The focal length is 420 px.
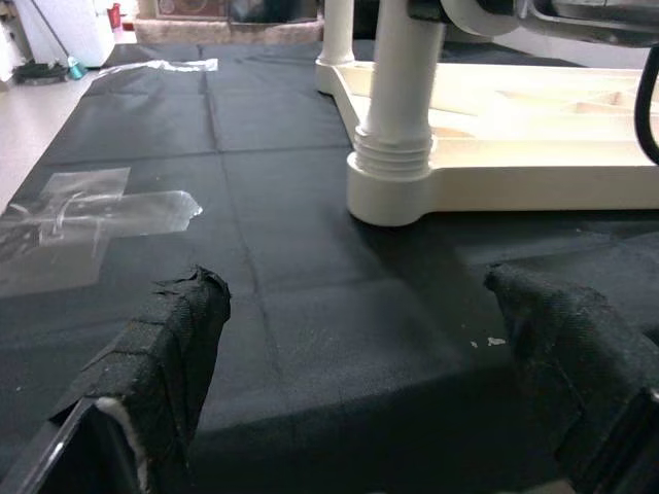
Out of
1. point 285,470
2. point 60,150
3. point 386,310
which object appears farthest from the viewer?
point 60,150

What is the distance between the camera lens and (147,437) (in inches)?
2.52

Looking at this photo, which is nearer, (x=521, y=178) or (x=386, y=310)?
(x=386, y=310)

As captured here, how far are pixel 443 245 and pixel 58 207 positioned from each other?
25.7 cm

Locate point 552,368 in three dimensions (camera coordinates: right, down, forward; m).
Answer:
(0.040, 0.022, 0.077)

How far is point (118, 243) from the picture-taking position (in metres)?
0.25

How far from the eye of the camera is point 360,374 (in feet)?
0.59

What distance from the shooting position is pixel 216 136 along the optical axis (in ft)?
1.31

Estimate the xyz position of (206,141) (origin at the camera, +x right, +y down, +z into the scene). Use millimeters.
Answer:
(-116, -100, 388)

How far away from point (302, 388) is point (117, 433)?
0.392 feet

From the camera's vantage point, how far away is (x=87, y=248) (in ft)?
0.81

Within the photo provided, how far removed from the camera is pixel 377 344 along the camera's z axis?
194 millimetres

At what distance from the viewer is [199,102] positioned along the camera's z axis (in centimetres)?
48.3

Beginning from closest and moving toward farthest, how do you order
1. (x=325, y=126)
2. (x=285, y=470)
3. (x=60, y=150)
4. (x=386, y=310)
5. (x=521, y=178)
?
(x=285, y=470), (x=386, y=310), (x=521, y=178), (x=60, y=150), (x=325, y=126)

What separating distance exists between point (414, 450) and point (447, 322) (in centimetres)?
6.3

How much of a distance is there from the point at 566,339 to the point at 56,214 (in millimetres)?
304

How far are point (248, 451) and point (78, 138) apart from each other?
13.90 inches

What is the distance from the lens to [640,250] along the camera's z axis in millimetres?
262

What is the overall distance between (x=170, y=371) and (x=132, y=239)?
21.1cm

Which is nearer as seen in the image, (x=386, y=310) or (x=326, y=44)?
(x=386, y=310)

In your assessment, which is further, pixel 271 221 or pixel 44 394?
pixel 271 221

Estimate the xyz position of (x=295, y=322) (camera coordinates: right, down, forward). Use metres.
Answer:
(-0.018, 0.036, 0.204)

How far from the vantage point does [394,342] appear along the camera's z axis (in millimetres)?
195
